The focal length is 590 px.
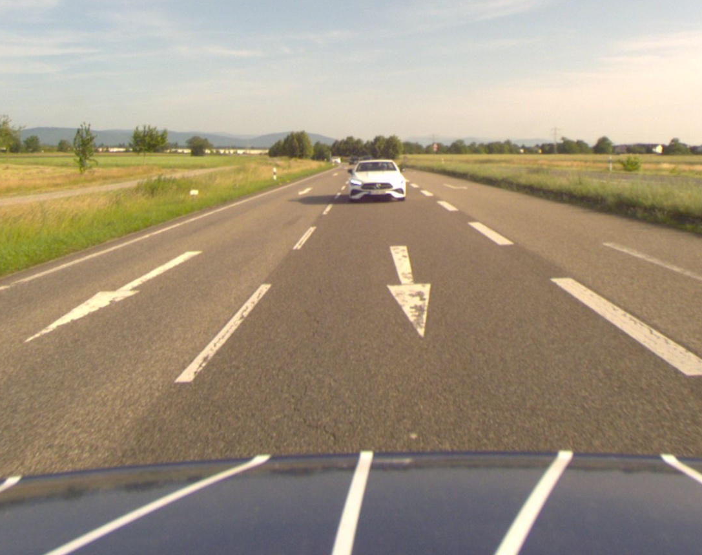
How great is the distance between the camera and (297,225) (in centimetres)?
1464

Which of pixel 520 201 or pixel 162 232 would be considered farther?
pixel 520 201

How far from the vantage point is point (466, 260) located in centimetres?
910

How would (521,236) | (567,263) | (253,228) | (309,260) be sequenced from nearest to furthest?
1. (567,263)
2. (309,260)
3. (521,236)
4. (253,228)

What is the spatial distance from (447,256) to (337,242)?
2.63 metres

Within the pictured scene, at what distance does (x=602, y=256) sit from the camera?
8987 millimetres

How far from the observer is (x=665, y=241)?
10.1 m

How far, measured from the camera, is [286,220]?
15692mm

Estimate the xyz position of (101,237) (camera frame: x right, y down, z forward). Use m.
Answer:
(-5.14, -0.88, 12.34)

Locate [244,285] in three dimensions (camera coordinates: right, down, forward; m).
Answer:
(-1.41, 0.08, 8.04)

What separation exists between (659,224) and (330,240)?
21.6 feet

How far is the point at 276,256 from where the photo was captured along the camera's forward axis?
10.2 meters

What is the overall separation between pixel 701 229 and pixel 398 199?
36.9 feet

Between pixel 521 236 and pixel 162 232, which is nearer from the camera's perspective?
pixel 521 236

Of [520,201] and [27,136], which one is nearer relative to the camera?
[520,201]

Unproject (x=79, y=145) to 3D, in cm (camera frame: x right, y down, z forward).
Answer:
(-2141, -1041, 4578)

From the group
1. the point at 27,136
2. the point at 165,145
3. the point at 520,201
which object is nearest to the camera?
the point at 520,201

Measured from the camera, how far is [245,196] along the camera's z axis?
993 inches

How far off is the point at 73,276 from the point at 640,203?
1158 centimetres

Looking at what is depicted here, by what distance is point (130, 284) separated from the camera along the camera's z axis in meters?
8.55

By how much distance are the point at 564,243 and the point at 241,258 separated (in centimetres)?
563

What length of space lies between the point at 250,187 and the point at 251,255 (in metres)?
21.9

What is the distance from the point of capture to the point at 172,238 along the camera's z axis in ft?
43.0
